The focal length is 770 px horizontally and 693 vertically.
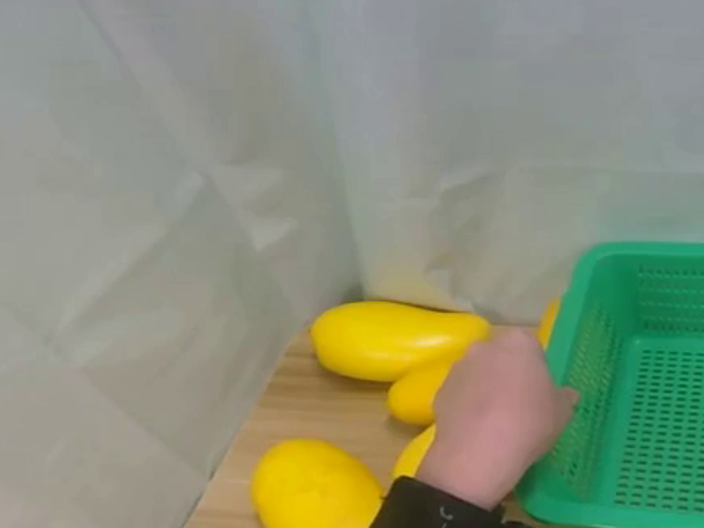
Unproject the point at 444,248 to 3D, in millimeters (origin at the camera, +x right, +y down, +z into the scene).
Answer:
(75, -14, 660)

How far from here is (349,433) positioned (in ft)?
2.258

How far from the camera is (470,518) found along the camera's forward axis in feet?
1.299

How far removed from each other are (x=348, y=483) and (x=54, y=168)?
301mm

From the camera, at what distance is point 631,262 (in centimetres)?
60.2

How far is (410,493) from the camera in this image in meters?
0.412

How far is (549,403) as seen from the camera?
441 mm

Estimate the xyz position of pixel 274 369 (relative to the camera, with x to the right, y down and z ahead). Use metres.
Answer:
(-0.066, 0.109, 0.782)

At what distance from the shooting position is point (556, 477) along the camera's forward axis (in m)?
0.505

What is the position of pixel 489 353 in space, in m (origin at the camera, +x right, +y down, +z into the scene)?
(0.080, 0.060, 0.469)

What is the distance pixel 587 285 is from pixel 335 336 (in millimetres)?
233

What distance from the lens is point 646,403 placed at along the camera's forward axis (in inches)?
23.75

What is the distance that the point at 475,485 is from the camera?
0.408 m

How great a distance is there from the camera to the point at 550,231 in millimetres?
613
